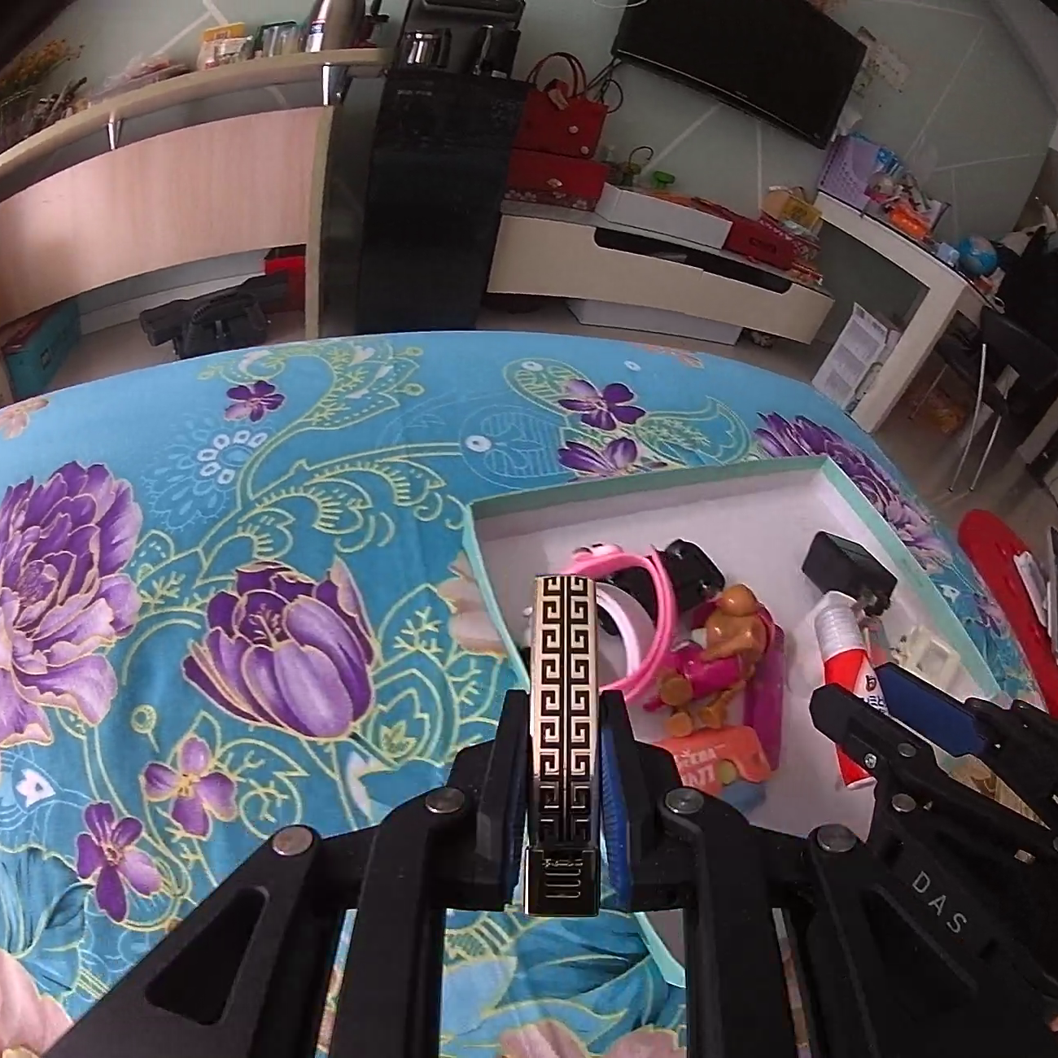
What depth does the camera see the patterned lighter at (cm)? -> Approx. 9.0 centimeters
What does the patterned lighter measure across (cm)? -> Approx. 1.4 centimeters
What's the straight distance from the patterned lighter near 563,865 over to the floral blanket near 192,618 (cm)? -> Approx. 20.3 centimeters
